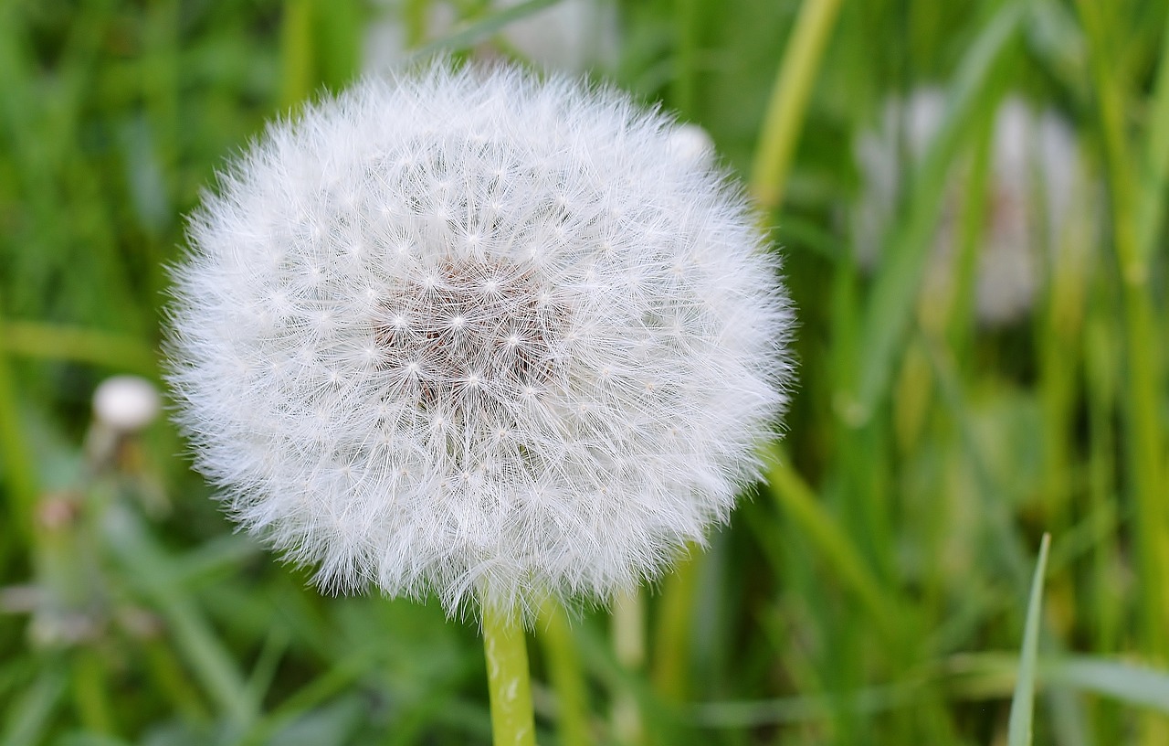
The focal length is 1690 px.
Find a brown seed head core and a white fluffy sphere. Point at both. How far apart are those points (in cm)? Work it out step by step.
Brown seed head core: pixel (470, 332), depth ~ 13.2 cm
White fluffy sphere: pixel (479, 342), depth ~ 13.2 cm
Offset in the image plane ~ 0.1 cm
Depth offset = 13.2 - 13.2 = 0.0 cm
Straight-line distance = sqrt(offset in the image plane**2 + depth offset**2) = sqrt(0.1**2 + 0.0**2) = 0.1 cm
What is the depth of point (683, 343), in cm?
13.3
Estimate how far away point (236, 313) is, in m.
0.134
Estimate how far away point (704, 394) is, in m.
0.133
